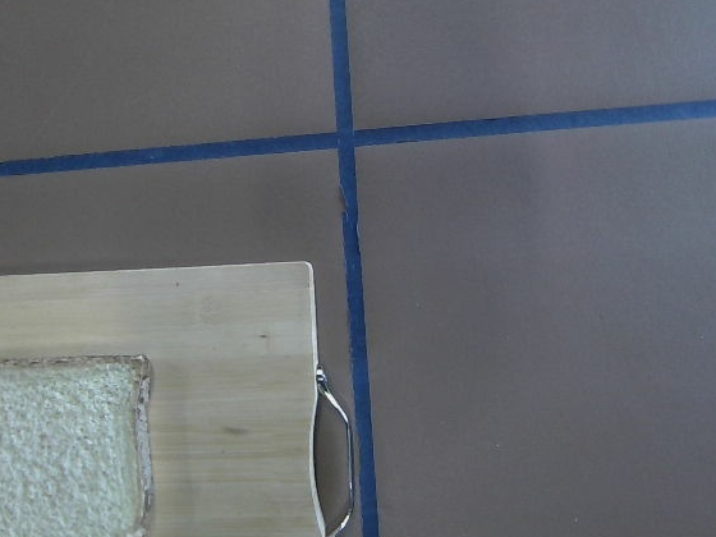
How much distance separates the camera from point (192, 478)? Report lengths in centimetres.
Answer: Its depth is about 35.7 centimetres.
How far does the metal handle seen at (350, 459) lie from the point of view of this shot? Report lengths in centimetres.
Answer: Roughly 36.1 centimetres from the viewpoint.
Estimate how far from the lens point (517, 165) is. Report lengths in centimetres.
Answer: Estimated at 36.2 centimetres.
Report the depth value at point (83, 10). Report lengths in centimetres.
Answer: It's 38.1 centimetres away.
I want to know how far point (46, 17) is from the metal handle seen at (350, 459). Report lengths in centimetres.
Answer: Estimated: 34.6 centimetres.
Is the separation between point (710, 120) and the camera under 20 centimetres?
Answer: no
